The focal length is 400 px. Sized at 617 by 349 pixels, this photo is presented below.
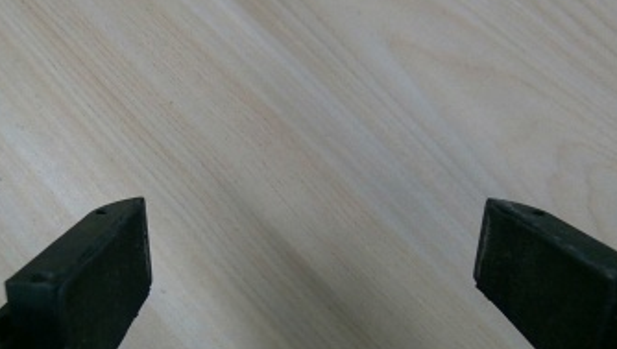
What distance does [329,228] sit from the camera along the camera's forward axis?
0.14 m

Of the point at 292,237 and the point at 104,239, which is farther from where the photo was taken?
the point at 292,237

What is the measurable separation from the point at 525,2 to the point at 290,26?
9.3 cm

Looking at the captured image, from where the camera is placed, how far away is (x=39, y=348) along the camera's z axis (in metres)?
0.06

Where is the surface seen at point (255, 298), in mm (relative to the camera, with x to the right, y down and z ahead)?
(-19, 43, 138)

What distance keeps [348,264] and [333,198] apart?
24mm

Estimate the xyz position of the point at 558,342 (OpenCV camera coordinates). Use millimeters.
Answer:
(44, 30, 73)

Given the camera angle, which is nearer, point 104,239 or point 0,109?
point 104,239

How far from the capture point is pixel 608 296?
63 mm

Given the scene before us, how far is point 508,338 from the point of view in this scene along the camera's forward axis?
0.14m

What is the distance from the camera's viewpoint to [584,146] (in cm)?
15.6

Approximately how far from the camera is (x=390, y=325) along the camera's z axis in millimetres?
139

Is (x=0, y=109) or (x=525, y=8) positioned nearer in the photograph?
(x=0, y=109)

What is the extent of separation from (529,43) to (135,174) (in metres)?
0.16

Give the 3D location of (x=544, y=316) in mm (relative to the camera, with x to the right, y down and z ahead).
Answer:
(44, 27, 77)

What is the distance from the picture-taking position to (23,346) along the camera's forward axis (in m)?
0.06

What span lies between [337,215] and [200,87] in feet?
0.23

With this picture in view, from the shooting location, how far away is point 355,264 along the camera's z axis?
14.2 centimetres

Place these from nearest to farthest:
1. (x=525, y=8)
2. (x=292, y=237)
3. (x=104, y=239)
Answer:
(x=104, y=239) → (x=292, y=237) → (x=525, y=8)

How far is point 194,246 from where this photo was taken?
0.459ft

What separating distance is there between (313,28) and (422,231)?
88 mm

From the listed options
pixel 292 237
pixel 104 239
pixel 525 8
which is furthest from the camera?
pixel 525 8
